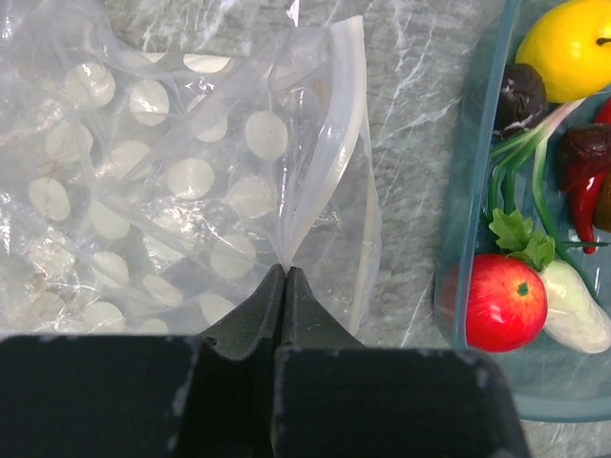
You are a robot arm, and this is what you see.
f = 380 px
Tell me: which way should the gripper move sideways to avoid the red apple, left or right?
Left.
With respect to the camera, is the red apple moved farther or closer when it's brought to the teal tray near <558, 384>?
Farther.
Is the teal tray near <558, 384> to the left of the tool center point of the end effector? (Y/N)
N.
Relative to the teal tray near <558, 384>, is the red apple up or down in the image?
Up.
